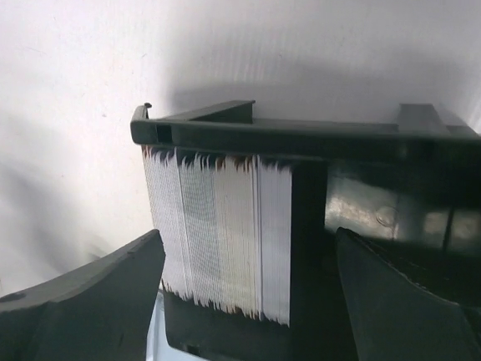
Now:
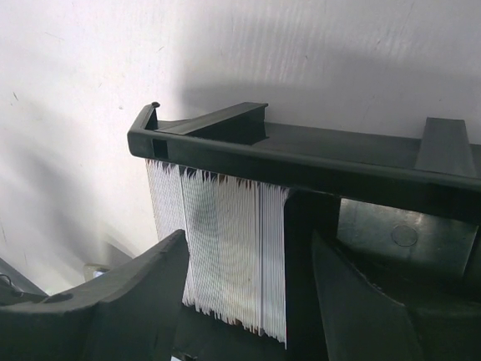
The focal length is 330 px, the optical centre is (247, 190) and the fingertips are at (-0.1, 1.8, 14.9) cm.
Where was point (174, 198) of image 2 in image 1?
[171, 188]
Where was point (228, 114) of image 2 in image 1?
[219, 108]
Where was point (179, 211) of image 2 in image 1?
[177, 200]
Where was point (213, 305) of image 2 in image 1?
[212, 296]
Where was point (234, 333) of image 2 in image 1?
[234, 321]
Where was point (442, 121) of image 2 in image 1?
[413, 105]
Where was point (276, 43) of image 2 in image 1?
[252, 45]
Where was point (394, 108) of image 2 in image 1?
[364, 99]
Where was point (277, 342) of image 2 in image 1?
[278, 324]
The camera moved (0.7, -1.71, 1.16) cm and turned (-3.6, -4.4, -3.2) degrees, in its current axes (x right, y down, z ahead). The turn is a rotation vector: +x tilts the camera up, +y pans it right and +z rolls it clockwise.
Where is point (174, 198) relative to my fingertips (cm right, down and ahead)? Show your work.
Match in image 1: (171, 188)
Lens distortion: small
Without the rotation = (171, 188) rotated by (3.6, 4.4, 3.2) degrees = (198, 164)
Parallax in y = 164 − 198 = -34 px
Pixels from centre = 164 − 190 = -26 px
Depth = (focal length × move down − pixels from centre × move ahead) ÷ parallax = (330 × (-1.71) − (-26) × 1.16) ÷ (-34) = (-564.3 − (-30.16)) ÷ (-34) = -534.14 ÷ (-34) = 15.7 cm
Right of the camera = (x − centre x) × depth ÷ focal length = (174 − 247) × 15.7 ÷ 330 = -3.5 cm
Down from the camera = (y − centre y) × depth ÷ focal length = (198 − 190) × 15.7 ÷ 330 = 0.4 cm
Offset = (right, down, depth) − fingertips = (-3.5, 0.4, 15.7) − (-0.1, 1.8, 14.9) = (-3.4, -1.4, 0.8) cm
Between the fingers? no
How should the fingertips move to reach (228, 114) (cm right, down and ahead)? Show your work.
Match in image 1: (219, 108)
Lens distortion: small
Without the rotation = (219, 108) rotated by (3.6, 4.4, 3.2) degrees = (249, 85)
Parallax in y = 85 − 114 = -29 px
Pixels from centre = 85 − 190 = -105 px
Depth = (focal length × move down − pixels from centre × move ahead) ÷ parallax = (330 × (-1.71) − (-105) × 1.16) ÷ (-29) = (-564.3 − (-121.8)) ÷ (-29) = -442.5 ÷ (-29) = 15.3 cm
Right of the camera = (x − centre x) × depth ÷ focal length = (228 − 247) × 15.3 ÷ 330 = -0.9 cm
Down from the camera = (y − centre y) × depth ÷ focal length = (114 − 190) × 15.3 ÷ 330 = -3.5 cm
Offset = (right, down, depth) − fingertips = (-0.9, -3.5, 15.3) − (-0.1, 1.8, 14.9) = (-0.8, -5.3, 0.4) cm
Between the fingers? no
